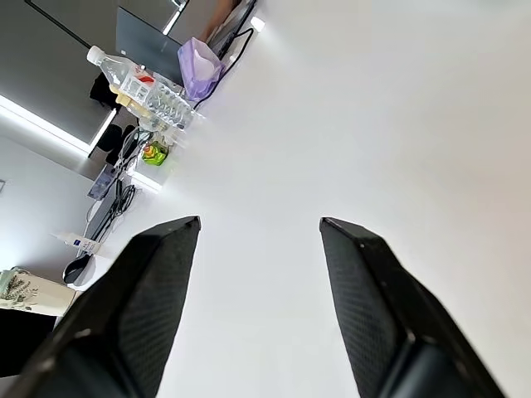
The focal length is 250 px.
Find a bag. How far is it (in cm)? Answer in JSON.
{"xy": [197, 66], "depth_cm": 56.4}
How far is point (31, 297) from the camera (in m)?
0.565
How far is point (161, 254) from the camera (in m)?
0.068
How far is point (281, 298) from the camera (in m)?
0.160
